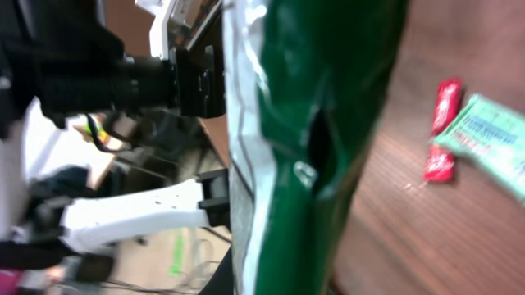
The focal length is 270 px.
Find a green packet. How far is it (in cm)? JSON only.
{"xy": [484, 136], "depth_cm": 30.3}
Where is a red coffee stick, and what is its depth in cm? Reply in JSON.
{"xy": [440, 162], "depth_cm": 34.4}
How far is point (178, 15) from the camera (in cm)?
27.4
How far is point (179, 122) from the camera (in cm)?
191.1
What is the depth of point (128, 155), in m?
2.289
